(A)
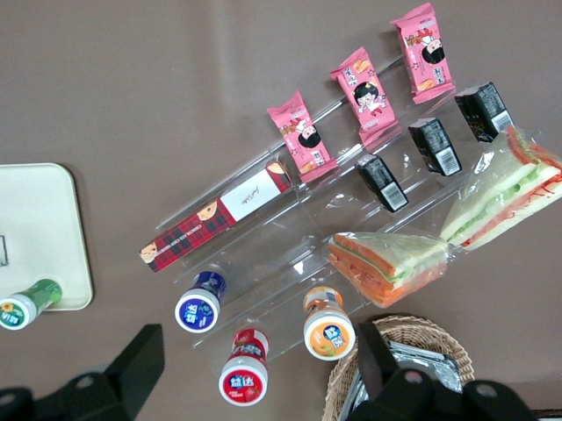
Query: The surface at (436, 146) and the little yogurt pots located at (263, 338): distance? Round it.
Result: 13 in
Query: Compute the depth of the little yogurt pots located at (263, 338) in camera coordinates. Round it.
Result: 18 in
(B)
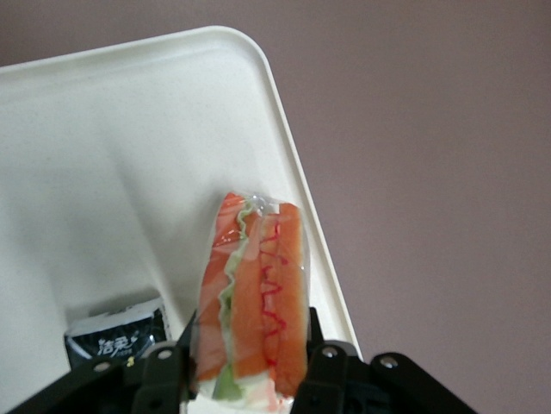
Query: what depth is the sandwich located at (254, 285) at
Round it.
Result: 5 in
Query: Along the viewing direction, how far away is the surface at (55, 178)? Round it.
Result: 8 in
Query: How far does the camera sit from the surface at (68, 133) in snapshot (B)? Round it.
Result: 8 in
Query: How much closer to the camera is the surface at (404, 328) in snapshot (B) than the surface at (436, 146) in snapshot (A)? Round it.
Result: 6 in
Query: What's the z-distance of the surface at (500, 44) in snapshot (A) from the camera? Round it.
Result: 20 in
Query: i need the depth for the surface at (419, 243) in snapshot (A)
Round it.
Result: 16 in
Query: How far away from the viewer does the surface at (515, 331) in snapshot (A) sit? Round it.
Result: 24 in
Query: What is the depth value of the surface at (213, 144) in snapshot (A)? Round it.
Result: 22 in
